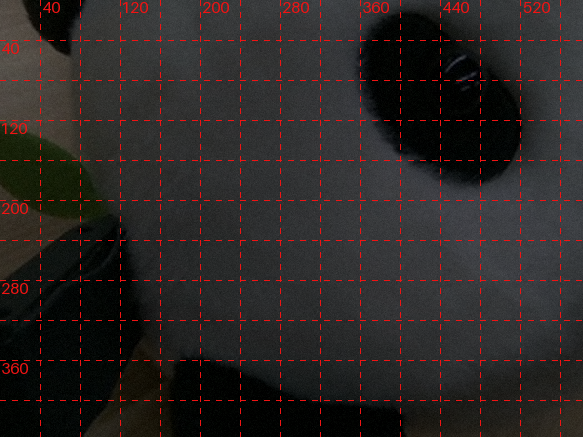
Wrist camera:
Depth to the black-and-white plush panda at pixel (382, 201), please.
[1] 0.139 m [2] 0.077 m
[2]
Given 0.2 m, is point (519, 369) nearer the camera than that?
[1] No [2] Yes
[2]
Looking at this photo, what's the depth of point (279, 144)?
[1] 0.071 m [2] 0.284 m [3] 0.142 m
[1]
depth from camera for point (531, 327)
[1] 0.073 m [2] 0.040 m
[1]
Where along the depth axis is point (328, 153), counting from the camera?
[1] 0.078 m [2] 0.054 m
[1]
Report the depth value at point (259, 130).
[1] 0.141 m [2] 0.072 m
[2]
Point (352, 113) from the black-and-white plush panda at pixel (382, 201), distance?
0.015 m.
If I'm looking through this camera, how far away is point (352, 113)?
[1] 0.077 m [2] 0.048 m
[1]
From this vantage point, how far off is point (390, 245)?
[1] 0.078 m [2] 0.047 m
[1]
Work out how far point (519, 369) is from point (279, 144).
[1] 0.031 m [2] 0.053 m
[2]
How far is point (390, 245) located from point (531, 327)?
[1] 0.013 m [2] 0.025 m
[2]
